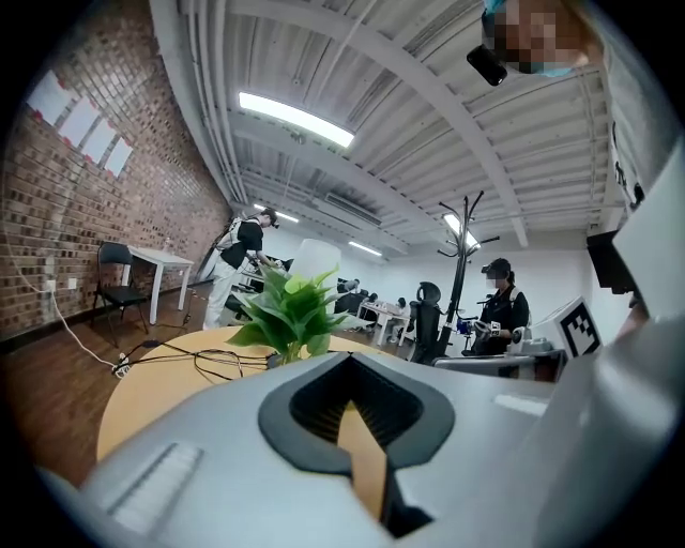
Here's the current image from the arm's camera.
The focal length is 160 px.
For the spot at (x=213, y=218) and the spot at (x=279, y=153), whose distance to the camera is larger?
spot at (x=213, y=218)
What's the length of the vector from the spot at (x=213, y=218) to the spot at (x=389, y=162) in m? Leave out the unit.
4.12
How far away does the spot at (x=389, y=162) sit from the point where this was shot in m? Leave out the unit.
2.20
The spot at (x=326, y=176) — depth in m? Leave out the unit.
2.89
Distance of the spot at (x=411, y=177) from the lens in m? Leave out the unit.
2.38
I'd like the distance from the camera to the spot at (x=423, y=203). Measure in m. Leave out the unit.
3.00
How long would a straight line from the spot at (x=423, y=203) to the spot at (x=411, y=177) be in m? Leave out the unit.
0.80
